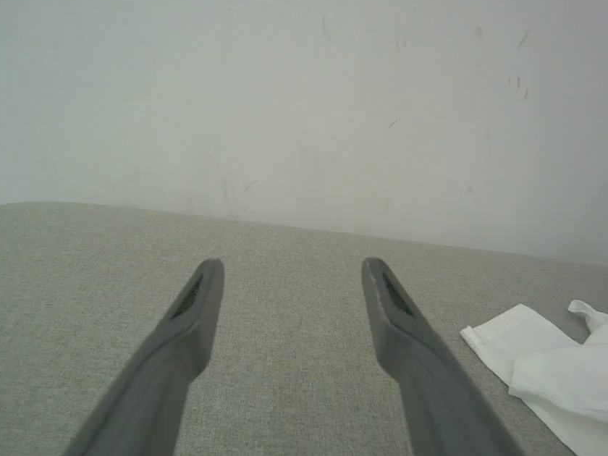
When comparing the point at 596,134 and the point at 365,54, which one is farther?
the point at 596,134

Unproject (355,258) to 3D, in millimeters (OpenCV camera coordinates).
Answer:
(53, 32, 376)

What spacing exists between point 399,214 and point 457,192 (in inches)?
3.98

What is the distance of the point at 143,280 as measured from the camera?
11.89 inches

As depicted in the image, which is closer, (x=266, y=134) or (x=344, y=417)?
(x=344, y=417)

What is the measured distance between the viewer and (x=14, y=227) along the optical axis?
367 mm

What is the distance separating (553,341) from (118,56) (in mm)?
586

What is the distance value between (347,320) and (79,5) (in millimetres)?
503

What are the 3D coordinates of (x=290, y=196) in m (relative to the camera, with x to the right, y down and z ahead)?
(-0.023, -0.051, 0.576)

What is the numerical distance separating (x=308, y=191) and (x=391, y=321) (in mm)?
501

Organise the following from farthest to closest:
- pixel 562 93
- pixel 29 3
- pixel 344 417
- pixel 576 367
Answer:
pixel 562 93
pixel 29 3
pixel 576 367
pixel 344 417

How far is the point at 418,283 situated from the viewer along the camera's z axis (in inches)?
13.61

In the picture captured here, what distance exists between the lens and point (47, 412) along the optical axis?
0.641 ft

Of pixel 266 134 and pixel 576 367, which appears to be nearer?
pixel 576 367

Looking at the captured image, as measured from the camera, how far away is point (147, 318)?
10.35 inches

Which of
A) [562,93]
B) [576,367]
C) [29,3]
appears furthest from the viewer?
[562,93]

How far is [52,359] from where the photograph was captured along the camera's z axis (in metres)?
0.23

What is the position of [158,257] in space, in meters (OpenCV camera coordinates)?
(-0.138, 0.028, 0.336)

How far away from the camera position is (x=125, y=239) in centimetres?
36.1

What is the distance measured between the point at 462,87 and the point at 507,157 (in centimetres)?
14.3

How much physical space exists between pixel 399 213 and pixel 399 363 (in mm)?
543

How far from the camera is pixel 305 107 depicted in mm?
503

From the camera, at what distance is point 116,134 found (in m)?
0.52
